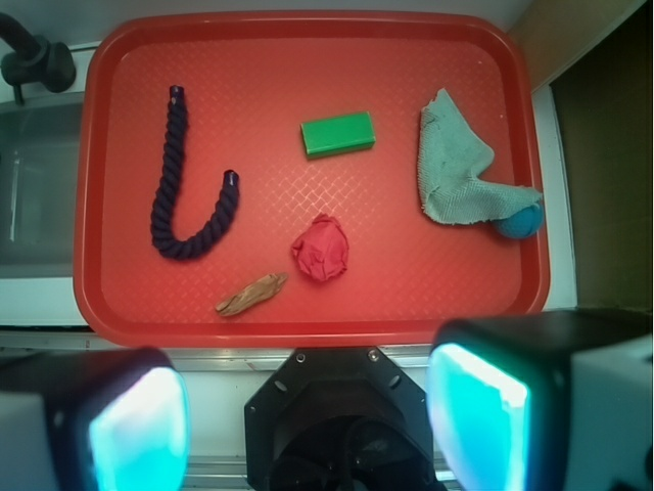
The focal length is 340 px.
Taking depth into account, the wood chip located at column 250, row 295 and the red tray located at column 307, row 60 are twenty-two centimetres apart.
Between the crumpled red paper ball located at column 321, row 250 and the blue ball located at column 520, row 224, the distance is seventeen centimetres.
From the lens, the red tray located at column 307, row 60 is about thirty-one centimetres away.
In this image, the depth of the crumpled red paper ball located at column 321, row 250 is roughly twenty-six centimetres.
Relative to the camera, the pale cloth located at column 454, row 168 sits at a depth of twenty-nine centimetres.
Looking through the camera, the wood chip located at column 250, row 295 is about twenty-seven centimetres away.
